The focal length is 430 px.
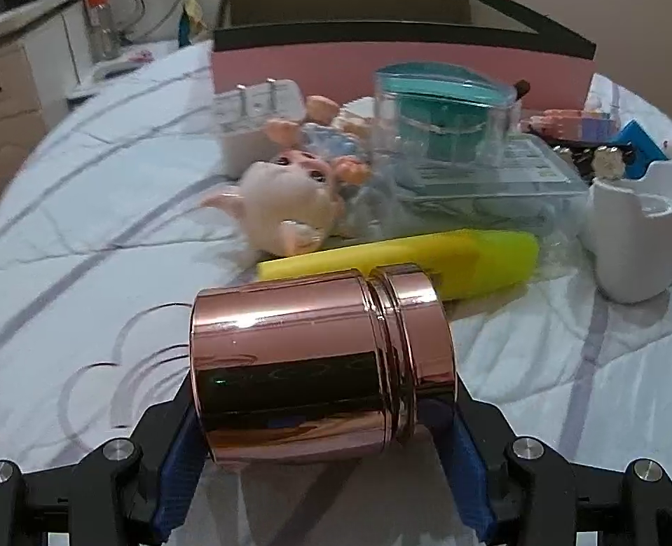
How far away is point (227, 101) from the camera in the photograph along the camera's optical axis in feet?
0.560

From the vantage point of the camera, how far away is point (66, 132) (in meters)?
0.238

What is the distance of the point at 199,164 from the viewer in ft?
0.683

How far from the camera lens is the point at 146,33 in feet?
3.857

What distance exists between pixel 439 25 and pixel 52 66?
1083mm

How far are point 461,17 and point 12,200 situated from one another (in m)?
0.470

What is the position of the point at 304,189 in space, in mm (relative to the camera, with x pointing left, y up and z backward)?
(11, 29, -150)

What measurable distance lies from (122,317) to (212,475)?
0.220ft

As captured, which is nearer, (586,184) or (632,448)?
(632,448)

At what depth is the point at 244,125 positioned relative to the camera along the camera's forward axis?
17.0 cm

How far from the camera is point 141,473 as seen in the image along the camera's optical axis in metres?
0.069

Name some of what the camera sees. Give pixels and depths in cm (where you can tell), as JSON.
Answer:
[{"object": "white cup", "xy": [640, 241], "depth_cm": 13.4}, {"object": "pink storage box", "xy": [398, 36], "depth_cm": 23.0}, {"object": "yellow highlighter-shaped case", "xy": [398, 258]}, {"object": "rose-gold metal canister", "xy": [321, 364], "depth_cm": 8.5}, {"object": "pink pig toy", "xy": [287, 205], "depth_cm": 14.9}, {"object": "teal-lidded clear container", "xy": [441, 121]}]

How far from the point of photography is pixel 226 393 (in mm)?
83

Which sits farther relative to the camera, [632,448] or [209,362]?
[632,448]

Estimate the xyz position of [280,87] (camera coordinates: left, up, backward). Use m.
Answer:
(0.024, 0.080, -0.175)

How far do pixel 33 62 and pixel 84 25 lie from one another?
1.101ft

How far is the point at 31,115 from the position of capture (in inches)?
32.47

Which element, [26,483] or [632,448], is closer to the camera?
[26,483]
